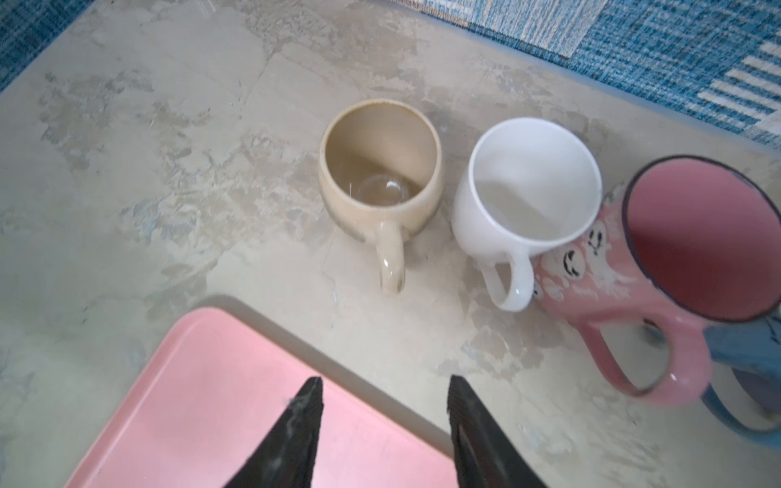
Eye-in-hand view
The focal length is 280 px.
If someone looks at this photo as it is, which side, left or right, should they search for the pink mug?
Right
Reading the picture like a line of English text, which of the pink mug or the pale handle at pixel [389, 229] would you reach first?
The pale handle
